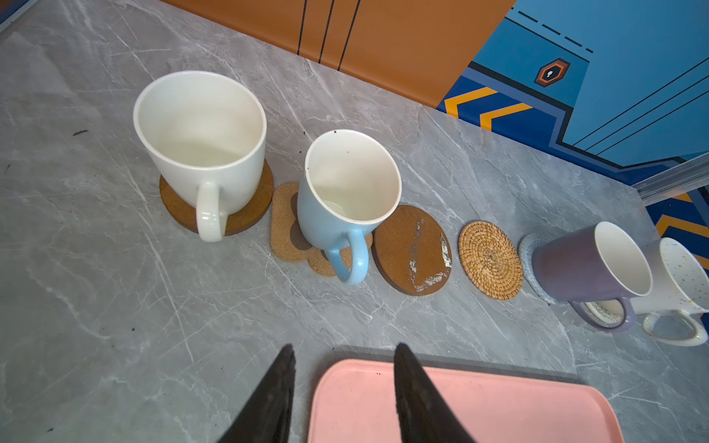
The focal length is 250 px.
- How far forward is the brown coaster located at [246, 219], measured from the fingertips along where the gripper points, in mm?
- Around 172 mm.
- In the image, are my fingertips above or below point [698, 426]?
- Above.
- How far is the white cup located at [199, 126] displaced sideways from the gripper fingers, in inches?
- Left by 4.9 in.
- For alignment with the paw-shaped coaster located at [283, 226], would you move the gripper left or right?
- Left.
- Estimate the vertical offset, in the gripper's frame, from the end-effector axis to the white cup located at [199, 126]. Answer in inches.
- Up by 2.2 in.
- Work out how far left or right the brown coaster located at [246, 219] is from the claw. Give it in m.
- Left by 0.101 m.
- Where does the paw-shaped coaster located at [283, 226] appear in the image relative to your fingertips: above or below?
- Above.
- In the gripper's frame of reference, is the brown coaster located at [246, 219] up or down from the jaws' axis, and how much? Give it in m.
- Down by 0.031 m.
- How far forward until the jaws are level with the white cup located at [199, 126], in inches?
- Around 6.6 in.
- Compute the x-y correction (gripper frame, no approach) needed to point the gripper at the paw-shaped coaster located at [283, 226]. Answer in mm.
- Left by 65 mm / down by 44 mm.
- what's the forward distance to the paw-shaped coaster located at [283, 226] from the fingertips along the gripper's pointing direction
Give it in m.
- Around 0.180 m.
